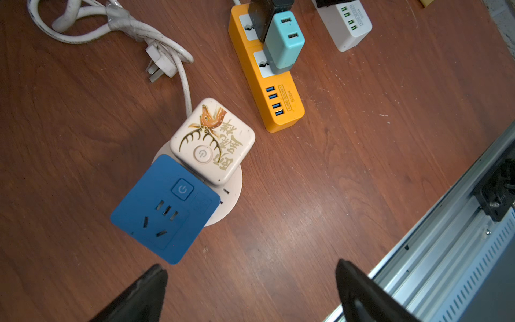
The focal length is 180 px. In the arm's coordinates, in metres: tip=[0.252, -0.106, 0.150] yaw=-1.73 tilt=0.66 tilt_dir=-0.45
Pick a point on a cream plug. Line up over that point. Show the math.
Cream plug: pixel (213, 139)
Going straight down, the gripper lands at: (230, 223)
Error right in the image ≈ -0.024 m
Error up in the image ≈ 0.076 m
Image right, in the arm's axes = (cos(yaw), sin(yaw)) = (cos(-1.73), sin(-1.73)) = (-0.159, -0.987)
Image up, in the arm's axes = (-sin(yaw), cos(yaw)) = (0.987, -0.159)
Move = error right × image right + error up × image up = -0.024 × (-0.159, -0.987) + 0.076 × (0.987, -0.159) = (0.079, 0.012) m
Target = tip + move = (0.252, -0.106) + (0.079, 0.012) = (0.331, -0.094) m
Distance to move = √(0.079² + 0.012²) = 0.080 m
Lined up already (within 0.02 m)? 0.080 ≥ 0.02, so no
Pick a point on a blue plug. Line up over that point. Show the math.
Blue plug: pixel (164, 209)
Going straight down, the gripper lands at: (230, 223)
Error right in the image ≈ -0.059 m
Error up in the image ≈ 0.024 m
Image right, in the arm's axes = (cos(yaw), sin(yaw)) = (cos(-1.73), sin(-1.73)) = (-0.159, -0.987)
Image up, in the arm's axes = (-sin(yaw), cos(yaw)) = (0.987, -0.159)
Move = error right × image right + error up × image up = -0.059 × (-0.159, -0.987) + 0.024 × (0.987, -0.159) = (0.033, 0.054) m
Target = tip + move = (0.252, -0.106) + (0.033, 0.054) = (0.285, -0.052) m
Distance to move = √(0.033² + 0.054²) = 0.063 m
Lined up already (within 0.02 m)? 0.063 ≥ 0.02, so no
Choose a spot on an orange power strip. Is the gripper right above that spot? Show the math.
Orange power strip: pixel (279, 91)
Going straight down, the gripper lands at: (230, 223)
Error right in the image ≈ 0.058 m
Error up in the image ≈ 0.159 m
Image right, in the arm's axes = (cos(yaw), sin(yaw)) = (cos(-1.73), sin(-1.73)) = (-0.159, -0.987)
Image up, in the arm's axes = (-sin(yaw), cos(yaw)) = (0.987, -0.159)
Move = error right × image right + error up × image up = 0.058 × (-0.159, -0.987) + 0.159 × (0.987, -0.159) = (0.148, -0.083) m
Target = tip + move = (0.252, -0.106) + (0.148, -0.083) = (0.400, -0.189) m
Distance to move = √(0.148² + (-0.083)²) = 0.170 m
Lined up (within 0.02 m)? 0.170 ≥ 0.02, so no
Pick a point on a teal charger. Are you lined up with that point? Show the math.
Teal charger: pixel (283, 41)
Going straight down, the gripper lands at: (230, 223)
Error right in the image ≈ 0.047 m
Error up in the image ≈ 0.188 m
Image right, in the arm's axes = (cos(yaw), sin(yaw)) = (cos(-1.73), sin(-1.73)) = (-0.159, -0.987)
Image up, in the arm's axes = (-sin(yaw), cos(yaw)) = (0.987, -0.159)
Move = error right × image right + error up × image up = 0.047 × (-0.159, -0.987) + 0.188 × (0.987, -0.159) = (0.178, -0.076) m
Target = tip + move = (0.252, -0.106) + (0.178, -0.076) = (0.430, -0.182) m
Distance to move = √(0.178² + (-0.076)²) = 0.194 m
Lined up (within 0.02 m)? 0.194 ≥ 0.02, so no
